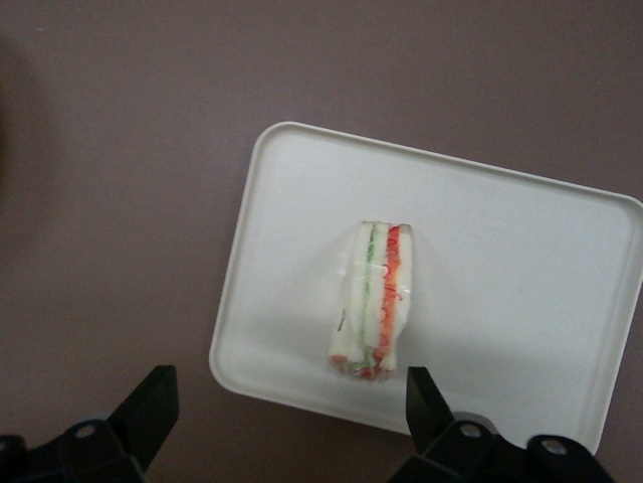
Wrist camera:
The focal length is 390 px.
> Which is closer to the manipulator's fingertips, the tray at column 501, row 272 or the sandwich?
The answer is the sandwich.
